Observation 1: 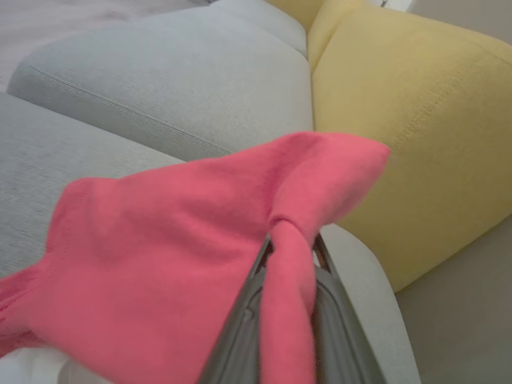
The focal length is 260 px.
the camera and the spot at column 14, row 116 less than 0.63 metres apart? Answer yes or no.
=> yes
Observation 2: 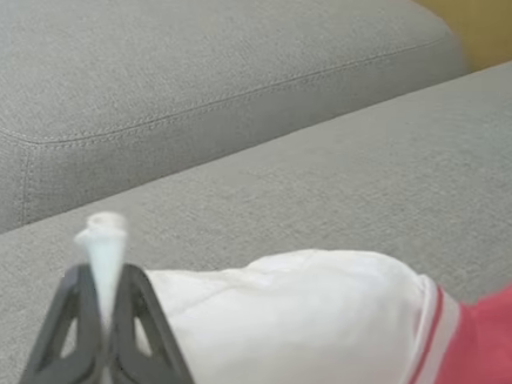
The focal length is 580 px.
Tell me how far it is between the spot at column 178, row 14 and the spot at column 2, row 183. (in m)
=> Straight line: 0.26 metres.
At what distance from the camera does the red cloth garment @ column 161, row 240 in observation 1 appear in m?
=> Depth: 0.12 metres.
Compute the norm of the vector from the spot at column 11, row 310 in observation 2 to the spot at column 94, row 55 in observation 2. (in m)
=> roughly 0.33 metres
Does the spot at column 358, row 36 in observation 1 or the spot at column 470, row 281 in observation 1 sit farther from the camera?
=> Probably the spot at column 358, row 36 in observation 1.
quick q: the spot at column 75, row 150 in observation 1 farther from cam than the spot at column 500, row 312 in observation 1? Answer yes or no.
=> no
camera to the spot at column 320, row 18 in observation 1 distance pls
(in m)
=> The depth is 1.83 metres.
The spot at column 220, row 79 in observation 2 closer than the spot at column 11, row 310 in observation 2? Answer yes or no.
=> no
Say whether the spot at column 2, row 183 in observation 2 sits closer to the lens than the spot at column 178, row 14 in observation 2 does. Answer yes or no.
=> yes
